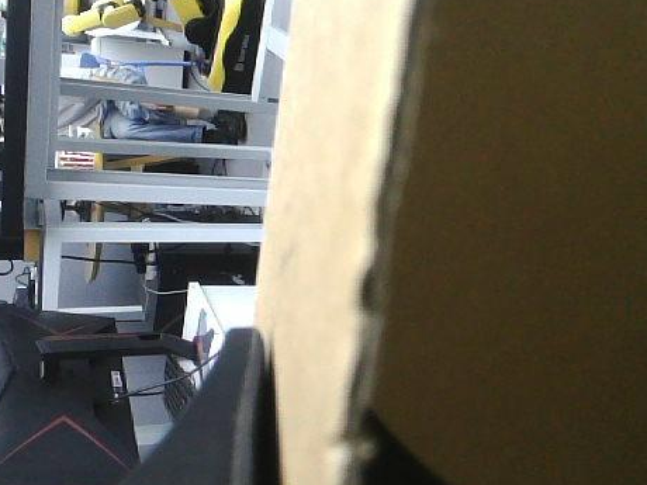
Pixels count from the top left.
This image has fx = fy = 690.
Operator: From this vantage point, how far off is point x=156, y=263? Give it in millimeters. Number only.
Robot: 2041
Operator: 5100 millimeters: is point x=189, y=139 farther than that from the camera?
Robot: no
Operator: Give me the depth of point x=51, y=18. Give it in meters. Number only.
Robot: 1.488
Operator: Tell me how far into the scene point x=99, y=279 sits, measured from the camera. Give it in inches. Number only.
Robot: 115.0
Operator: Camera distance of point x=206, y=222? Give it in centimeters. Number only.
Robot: 208.3
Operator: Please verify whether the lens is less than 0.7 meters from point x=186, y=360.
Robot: no
